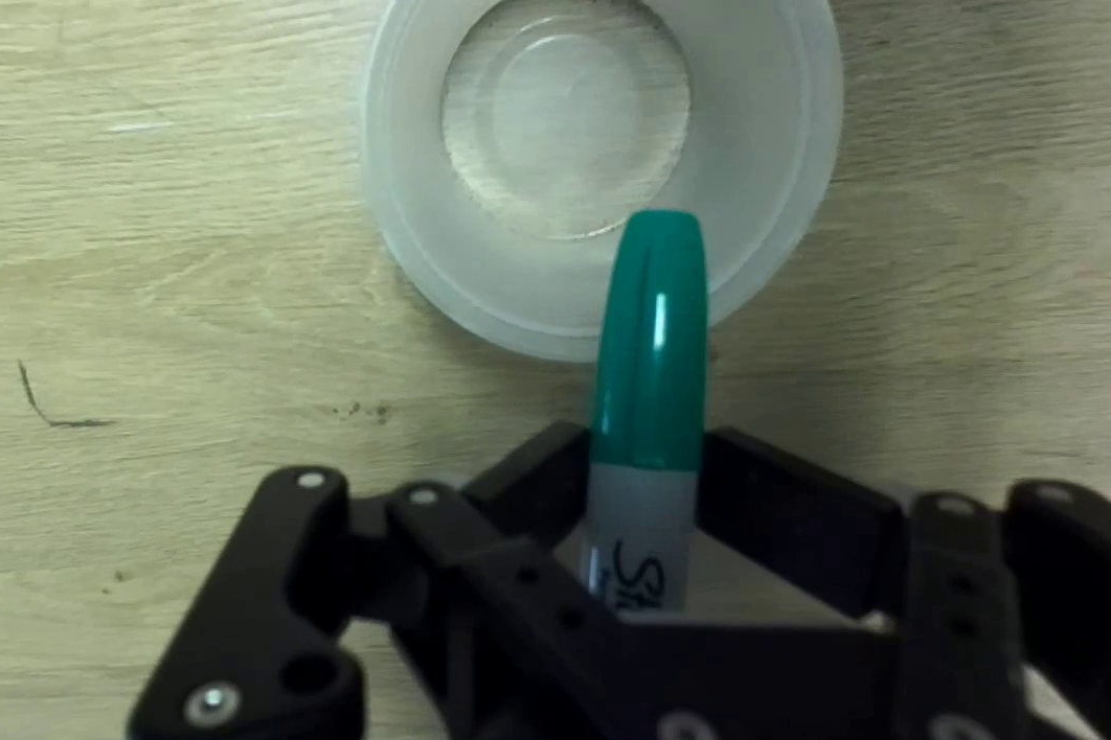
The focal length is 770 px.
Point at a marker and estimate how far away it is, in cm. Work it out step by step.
Position in the image: (647, 407)
Edge pixels: (593, 407), (704, 414)
Size in the image = √((704 - 593)² + (414 - 407)²) = 111 px
Physical size ≈ 2.1 cm
Depth = focal length × physical size / size in the image = 770 × 2.1 / 111 = 14.6 cm
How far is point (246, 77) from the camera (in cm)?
24.7
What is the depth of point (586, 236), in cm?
26.4
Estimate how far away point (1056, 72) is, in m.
0.246
